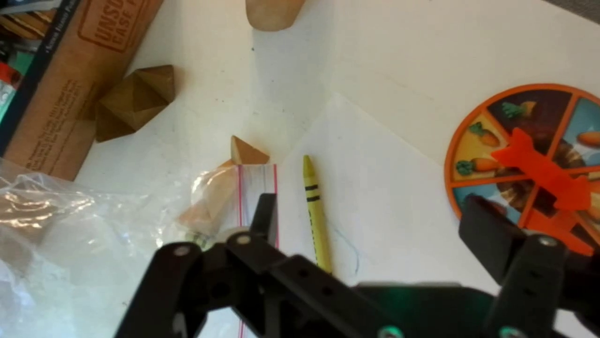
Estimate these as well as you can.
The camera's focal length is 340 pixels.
Q: How far off is the point at <143, 92> from whoever took this picture? No need to be exact.
A: It's about 216mm away.
Q: Depth estimate for the point at <449, 156>, please. No need to be exact.
A: That's 195mm.
Q: From the camera's viewpoint, is the point at <214, 267> closer in than the point at <435, 223>?
A: Yes.
Q: The point at <542, 250> is how far from the camera? No need to be exact.
A: Looks like 110mm.
Q: Could you estimate how far the point at <428, 37> is from the camera? No need to be exact.
A: 200mm.
Q: What's the depth to the point at <261, 197>? No need to be exact.
A: Estimated at 148mm.
Q: Could you tell me how far apart the point at <435, 223> and the point at <143, 92> really are? No need to be exact.
A: About 194mm.
